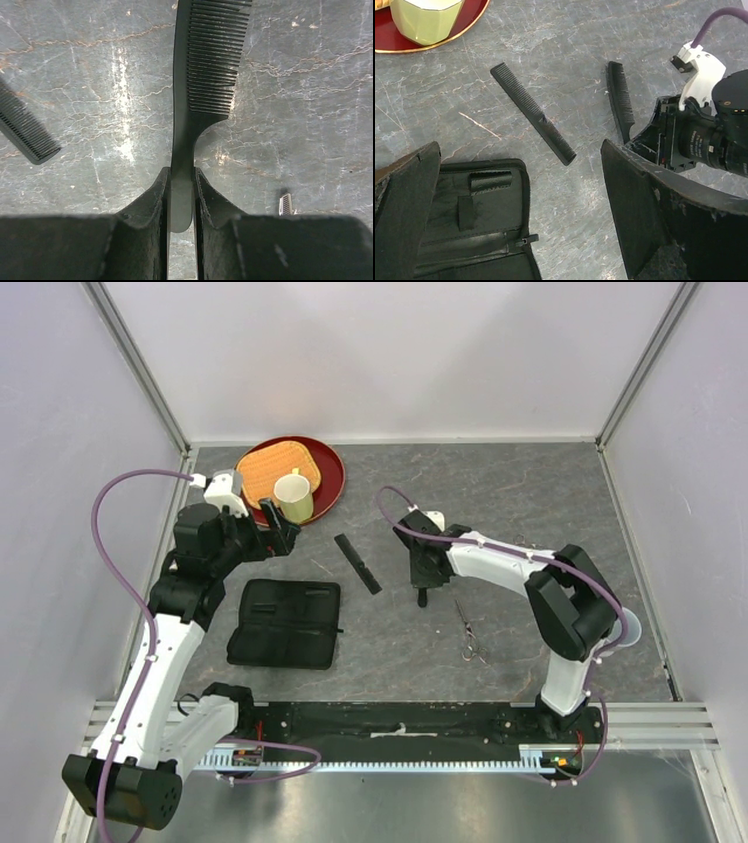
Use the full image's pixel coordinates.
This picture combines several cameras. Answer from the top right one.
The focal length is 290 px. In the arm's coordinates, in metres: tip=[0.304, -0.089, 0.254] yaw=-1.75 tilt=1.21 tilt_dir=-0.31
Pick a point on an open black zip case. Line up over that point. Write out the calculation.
Open black zip case: at (469, 228)
Going straight down, the gripper lands at: (460, 180)
Error right in the image ≈ 0.015 m
Error up in the image ≈ -0.057 m
Image right, in the arm's axes = (cos(yaw), sin(yaw)) = (cos(-1.75), sin(-1.75)) = (-0.178, -0.984)
Image up, in the arm's axes = (-sin(yaw), cos(yaw)) = (0.984, -0.178)
Move = error right × image right + error up × image up = 0.015 × (-0.178, -0.984) + (-0.057) × (0.984, -0.178) = (-0.059, -0.005) m
Target = tip + move = (0.304, -0.089) + (-0.059, -0.005) = (0.245, -0.094) m
Distance to move = √((-0.059)² + (-0.005)²) = 0.059 m
Lined up before the move (within 0.02 m)? 0.059 ≥ 0.02, so no
